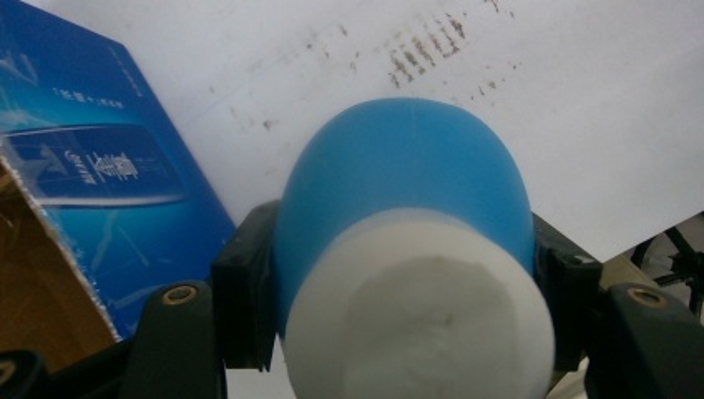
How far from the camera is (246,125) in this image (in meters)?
0.32

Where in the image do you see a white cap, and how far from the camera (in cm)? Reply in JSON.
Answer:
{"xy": [419, 320], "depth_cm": 5.8}

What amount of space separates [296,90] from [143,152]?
130 mm

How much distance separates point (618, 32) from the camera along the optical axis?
0.29 meters

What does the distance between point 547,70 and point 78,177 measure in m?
0.34

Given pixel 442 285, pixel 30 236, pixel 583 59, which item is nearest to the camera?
pixel 442 285

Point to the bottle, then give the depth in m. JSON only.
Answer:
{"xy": [404, 241], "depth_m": 0.060}

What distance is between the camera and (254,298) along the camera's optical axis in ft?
0.25

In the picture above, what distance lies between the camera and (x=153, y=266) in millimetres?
212

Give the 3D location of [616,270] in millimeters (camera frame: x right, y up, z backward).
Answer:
(333, -88, -451)

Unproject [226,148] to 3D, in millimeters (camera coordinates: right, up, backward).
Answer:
(-113, 46, -324)

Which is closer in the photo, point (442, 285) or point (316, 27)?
point (442, 285)

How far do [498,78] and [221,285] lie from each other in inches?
11.66

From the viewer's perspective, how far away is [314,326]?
0.06 m

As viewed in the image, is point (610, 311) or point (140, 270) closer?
point (610, 311)

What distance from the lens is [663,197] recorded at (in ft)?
1.00

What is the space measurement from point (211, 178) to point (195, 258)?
9.8 centimetres

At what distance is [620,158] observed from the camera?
30.3 cm

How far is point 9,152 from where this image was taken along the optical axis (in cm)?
16.5
